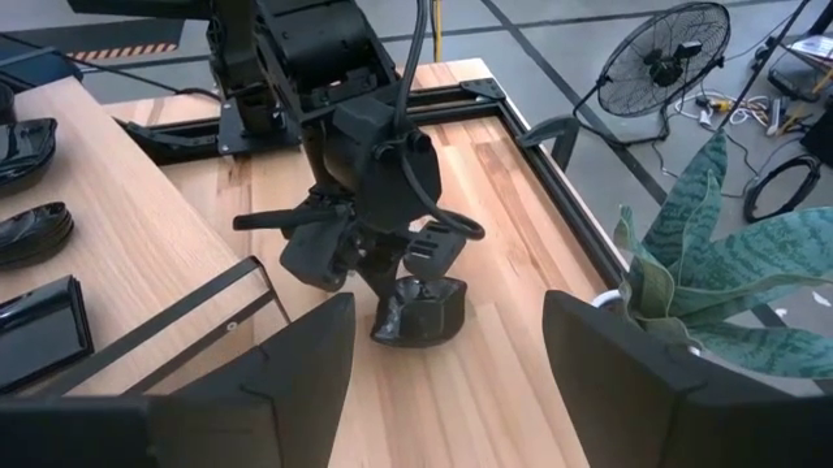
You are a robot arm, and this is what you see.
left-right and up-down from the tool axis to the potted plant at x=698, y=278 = right 19.4 centimetres and down 7.8 centimetres
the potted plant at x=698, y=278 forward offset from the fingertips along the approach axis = 17.6 centimetres
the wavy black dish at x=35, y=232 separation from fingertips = 33.6 centimetres
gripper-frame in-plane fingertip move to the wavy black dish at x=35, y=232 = left 27.9 centimetres and down 4.5 centimetres
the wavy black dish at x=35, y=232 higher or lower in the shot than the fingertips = higher
